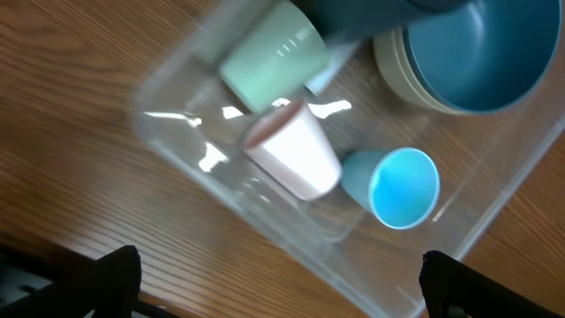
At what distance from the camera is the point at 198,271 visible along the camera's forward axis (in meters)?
0.33

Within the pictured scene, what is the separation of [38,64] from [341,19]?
0.901 feet

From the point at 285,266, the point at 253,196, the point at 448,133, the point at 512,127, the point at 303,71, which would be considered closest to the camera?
the point at 303,71

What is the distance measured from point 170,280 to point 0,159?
200 millimetres

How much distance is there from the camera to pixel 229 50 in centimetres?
25.2

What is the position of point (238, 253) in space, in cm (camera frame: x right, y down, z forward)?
(-5.3, 10.9, 33.4)

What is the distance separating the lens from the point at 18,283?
0.836 ft

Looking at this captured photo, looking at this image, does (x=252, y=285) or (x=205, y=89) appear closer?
(x=205, y=89)

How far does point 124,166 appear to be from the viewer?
0.29 metres

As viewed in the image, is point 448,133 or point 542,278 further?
point 542,278

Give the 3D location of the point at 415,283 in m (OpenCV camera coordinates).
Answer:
(0.187, 0.175, 0.406)

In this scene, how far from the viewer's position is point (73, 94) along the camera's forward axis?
0.27 meters

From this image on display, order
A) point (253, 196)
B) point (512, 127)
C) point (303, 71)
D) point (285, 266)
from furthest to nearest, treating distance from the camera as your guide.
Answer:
point (512, 127) → point (285, 266) → point (253, 196) → point (303, 71)

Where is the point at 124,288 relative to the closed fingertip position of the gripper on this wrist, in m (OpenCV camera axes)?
(-0.047, 0.005, -0.009)

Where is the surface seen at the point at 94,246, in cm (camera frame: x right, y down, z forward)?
(-19.6, 9.0, 29.3)

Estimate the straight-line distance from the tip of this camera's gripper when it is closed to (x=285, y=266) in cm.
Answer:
27.4

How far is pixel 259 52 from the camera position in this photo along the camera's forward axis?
0.786ft

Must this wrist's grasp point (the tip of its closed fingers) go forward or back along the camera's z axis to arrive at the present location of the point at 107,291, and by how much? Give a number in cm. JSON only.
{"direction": "back", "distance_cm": 1.7}

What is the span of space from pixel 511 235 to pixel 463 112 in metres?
0.29

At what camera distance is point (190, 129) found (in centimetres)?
30.2

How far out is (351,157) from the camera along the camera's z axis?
333 millimetres

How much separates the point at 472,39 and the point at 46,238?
512mm

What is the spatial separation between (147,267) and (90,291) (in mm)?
272

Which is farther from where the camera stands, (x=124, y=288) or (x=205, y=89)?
(x=205, y=89)

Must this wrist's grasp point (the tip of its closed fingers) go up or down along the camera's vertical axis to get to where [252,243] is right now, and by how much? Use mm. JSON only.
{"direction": "down", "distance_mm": 64}

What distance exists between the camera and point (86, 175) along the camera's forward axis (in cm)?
28.3

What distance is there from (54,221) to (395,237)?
394 mm
